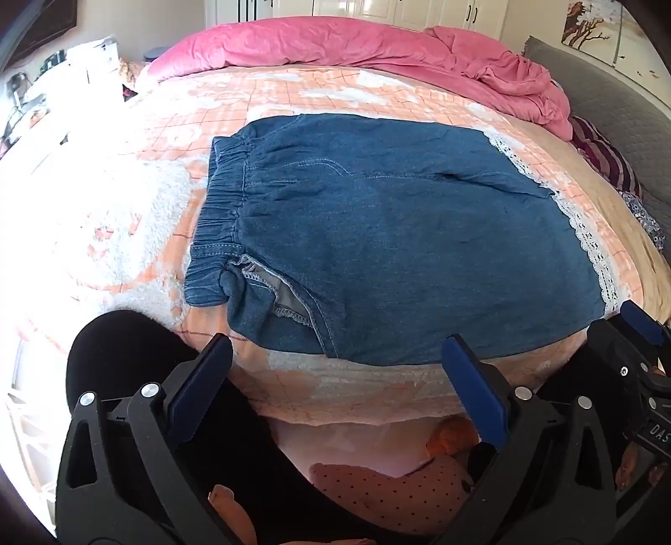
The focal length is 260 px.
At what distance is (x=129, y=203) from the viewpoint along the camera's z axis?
0.691 feet

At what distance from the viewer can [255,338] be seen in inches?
5.96

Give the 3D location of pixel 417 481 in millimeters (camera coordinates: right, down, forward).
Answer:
(111, 288, 247)

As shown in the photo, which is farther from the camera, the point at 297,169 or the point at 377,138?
the point at 377,138

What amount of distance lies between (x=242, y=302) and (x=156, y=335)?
8.2cm

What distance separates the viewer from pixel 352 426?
0.524 meters

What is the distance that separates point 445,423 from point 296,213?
59.0 cm

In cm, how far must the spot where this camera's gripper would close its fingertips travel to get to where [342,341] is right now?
2.7

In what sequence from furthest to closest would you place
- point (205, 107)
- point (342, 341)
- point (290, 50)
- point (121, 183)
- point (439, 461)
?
point (290, 50) → point (205, 107) → point (439, 461) → point (121, 183) → point (342, 341)

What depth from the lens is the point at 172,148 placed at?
0.286 metres

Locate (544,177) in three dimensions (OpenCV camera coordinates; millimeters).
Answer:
(406, -176, 356)

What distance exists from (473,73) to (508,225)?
804 millimetres

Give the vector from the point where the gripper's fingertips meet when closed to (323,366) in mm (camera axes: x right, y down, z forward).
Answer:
(-8, 38, 50)

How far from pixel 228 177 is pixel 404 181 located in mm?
167

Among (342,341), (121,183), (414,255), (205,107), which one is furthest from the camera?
(205,107)

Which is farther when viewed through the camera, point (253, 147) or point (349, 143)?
point (349, 143)

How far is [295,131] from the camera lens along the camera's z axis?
0.863ft

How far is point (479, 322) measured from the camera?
180 mm

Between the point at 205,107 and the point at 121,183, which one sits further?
the point at 205,107

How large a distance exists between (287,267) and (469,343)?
146 millimetres

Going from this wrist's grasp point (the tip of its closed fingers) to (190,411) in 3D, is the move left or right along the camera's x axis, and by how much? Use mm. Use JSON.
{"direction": "left", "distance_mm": 49}

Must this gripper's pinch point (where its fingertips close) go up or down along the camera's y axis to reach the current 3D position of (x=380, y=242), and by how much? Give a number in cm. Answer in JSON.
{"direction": "up", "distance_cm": 5.4}

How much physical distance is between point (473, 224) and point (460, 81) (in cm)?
77.8

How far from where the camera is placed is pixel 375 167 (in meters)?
0.248

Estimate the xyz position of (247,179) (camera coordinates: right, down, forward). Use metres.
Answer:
(-0.077, -0.078, 0.211)

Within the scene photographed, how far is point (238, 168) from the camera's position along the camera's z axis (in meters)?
0.220

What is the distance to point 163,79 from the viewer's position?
59.3 cm
